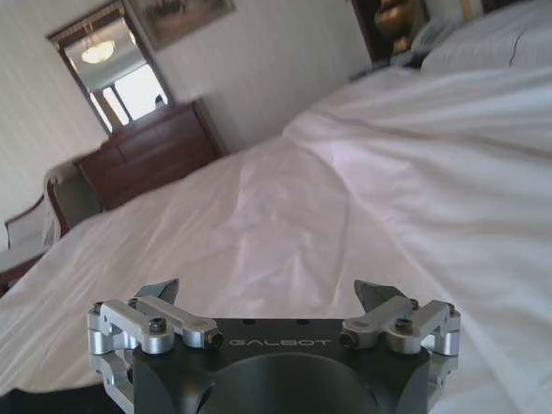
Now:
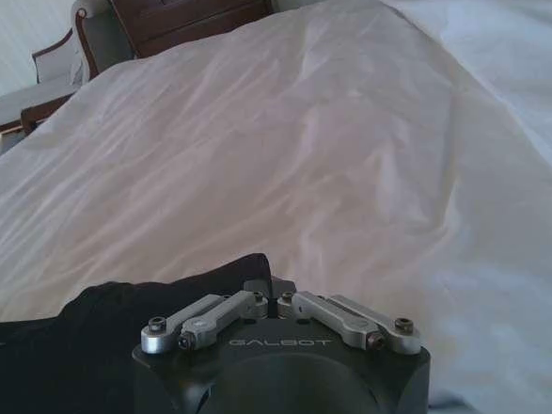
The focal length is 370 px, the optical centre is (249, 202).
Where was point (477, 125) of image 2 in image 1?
[361, 226]
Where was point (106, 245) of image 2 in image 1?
[78, 377]
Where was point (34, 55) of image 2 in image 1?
[6, 223]
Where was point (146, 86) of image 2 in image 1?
[111, 235]
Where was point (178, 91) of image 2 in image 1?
[139, 236]
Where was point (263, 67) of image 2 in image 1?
[208, 206]
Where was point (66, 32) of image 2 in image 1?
[37, 199]
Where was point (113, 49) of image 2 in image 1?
[82, 206]
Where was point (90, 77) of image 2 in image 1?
[61, 235]
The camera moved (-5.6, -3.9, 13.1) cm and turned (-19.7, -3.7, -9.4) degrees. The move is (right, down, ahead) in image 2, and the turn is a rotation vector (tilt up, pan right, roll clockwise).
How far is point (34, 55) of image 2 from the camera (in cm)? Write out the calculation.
Match in image 1: (6, 223)
Lens distortion: small
Corrected for the turn = (6, 223) rotated by (19.7, 3.7, 9.4) degrees = (36, 55)
Parallax in x = 36 - 34 = 2 px, too small to triangulate
Depth ≈ 337.7 cm
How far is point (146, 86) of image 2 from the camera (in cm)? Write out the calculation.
Match in image 1: (111, 235)
Lens distortion: small
Corrected for the turn = (111, 235) rotated by (19.7, 3.7, 9.4) degrees = (140, 85)
Parallax in x = 140 - 146 = -6 px, too small to triangulate
Depth ≈ 105.7 cm
